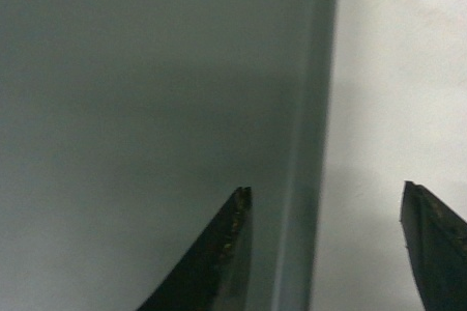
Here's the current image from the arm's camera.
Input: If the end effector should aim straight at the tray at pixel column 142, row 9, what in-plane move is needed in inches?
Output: Translate 2.6 inches to the left and 0.9 inches up.
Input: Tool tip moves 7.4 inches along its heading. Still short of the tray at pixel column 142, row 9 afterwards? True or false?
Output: False
